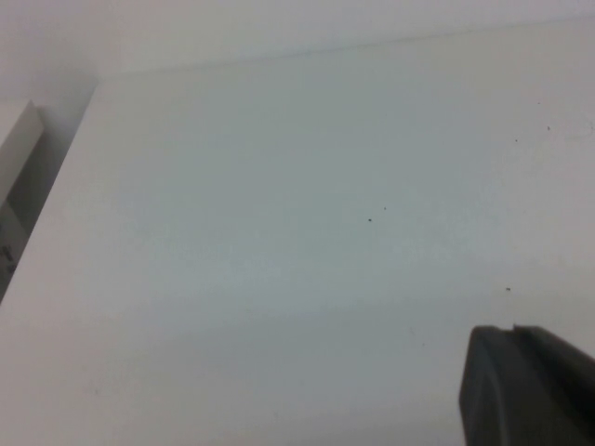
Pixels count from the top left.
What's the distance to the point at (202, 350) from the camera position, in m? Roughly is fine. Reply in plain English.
Along the camera's viewing axis, the point at (202, 350) is 0.33 metres out.
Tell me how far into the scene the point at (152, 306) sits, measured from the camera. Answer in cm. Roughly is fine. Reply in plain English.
Seen from the camera, the point at (152, 306) lies at a depth of 36 centimetres.
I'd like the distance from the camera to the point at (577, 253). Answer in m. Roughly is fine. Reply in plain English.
Looking through the camera, the point at (577, 253) is about 0.34 metres away.
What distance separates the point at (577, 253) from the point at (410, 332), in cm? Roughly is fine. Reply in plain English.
Taking depth into account, the point at (577, 253) and the point at (410, 332) are 12 centimetres apart.
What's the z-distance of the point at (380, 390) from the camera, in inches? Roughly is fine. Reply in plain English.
Along the camera's viewing axis, the point at (380, 390) is 11 inches out.
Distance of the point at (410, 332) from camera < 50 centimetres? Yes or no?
yes
